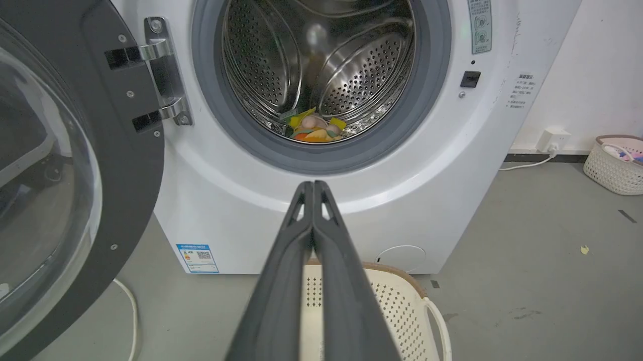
The camera is separated from point (x=417, y=92) by 35.3 cm.
For point (x=459, y=48) versus the toy @ (x=315, y=128), closer to the camera is point (x=459, y=48).
Depth comparison of point (x=155, y=317) and point (x=51, y=82): the farther is point (x=155, y=317).
The depth at point (x=78, y=36) is 21.7 cm.
In this image, the depth of point (x=228, y=145) is roughly 39.6 cm.
The distance from the camera to point (x=202, y=294) is 56.7 cm.
The straight-line distance between the toy @ (x=315, y=128) and point (x=228, y=145) is 21.2 cm.
Point (x=155, y=317) and point (x=459, y=48) sit about 75.2 cm from each other.
